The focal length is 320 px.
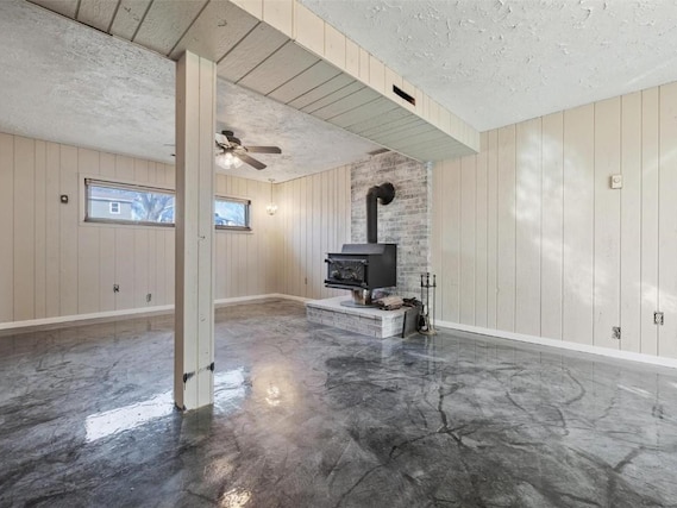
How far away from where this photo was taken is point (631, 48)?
7.80ft

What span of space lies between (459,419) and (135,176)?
584 cm

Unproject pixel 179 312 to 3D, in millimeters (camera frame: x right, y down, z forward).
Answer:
(-1050, 386, 2098)

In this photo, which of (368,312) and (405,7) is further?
(368,312)

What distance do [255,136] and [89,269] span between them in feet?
11.0

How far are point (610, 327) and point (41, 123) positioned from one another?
6947mm

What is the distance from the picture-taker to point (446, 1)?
1.94 meters

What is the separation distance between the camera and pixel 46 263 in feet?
15.2

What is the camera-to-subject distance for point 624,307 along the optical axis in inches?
125

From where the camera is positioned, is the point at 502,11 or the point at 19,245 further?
the point at 19,245

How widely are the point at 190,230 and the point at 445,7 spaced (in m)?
2.15

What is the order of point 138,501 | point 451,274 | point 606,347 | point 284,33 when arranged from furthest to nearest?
point 451,274
point 606,347
point 284,33
point 138,501

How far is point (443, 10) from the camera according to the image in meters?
2.01

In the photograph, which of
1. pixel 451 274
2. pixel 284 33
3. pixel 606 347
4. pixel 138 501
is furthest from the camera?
pixel 451 274

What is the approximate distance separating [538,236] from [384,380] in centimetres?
256

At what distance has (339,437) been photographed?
181 cm

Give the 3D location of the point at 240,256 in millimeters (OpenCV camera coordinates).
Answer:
(-2077, 55, 6779)

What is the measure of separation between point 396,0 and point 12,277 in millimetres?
5709

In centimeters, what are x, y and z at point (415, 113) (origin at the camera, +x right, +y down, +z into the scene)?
(74, -133, 300)

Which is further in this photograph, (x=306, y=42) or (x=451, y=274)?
(x=451, y=274)

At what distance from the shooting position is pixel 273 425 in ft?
6.38

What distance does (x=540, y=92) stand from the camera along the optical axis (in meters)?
3.07

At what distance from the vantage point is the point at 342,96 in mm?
2672
